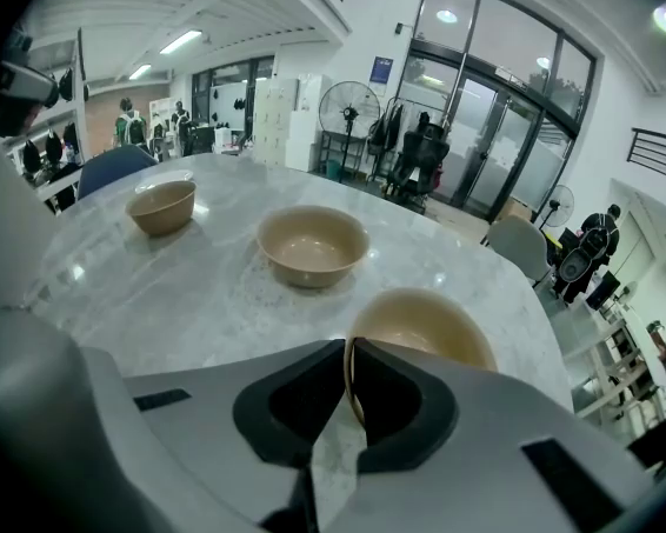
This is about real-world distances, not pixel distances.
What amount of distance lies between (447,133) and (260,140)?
3376mm

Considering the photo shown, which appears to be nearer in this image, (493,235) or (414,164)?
(493,235)

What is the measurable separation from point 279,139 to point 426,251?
353.2cm

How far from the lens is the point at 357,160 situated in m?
2.852

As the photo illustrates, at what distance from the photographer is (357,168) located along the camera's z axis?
2.935m

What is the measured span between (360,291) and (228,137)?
502.6 centimetres

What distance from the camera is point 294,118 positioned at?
2.374 meters

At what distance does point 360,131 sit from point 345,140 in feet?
1.044

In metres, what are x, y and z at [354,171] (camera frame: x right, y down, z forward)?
(0.378, -1.741, 2.967)

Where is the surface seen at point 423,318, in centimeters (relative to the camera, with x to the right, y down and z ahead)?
(7.8, 4.6, 14.2)

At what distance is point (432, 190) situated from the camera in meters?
1.869

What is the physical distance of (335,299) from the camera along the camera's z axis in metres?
0.184

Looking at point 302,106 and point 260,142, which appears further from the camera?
point 260,142

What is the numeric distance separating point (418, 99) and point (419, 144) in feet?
5.418

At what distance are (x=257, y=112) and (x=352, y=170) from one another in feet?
7.030

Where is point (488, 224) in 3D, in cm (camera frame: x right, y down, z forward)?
(303.4, -79.0, 267.4)

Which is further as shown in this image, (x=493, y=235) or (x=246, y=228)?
(x=493, y=235)

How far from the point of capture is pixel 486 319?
0.182 meters

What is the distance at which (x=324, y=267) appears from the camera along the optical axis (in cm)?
20.9

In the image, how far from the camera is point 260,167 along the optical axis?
468 millimetres

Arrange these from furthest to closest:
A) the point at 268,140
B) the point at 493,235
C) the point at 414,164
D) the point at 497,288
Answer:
1. the point at 268,140
2. the point at 414,164
3. the point at 493,235
4. the point at 497,288

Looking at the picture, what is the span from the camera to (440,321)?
0.139m

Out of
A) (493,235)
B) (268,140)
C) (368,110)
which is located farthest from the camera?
(268,140)
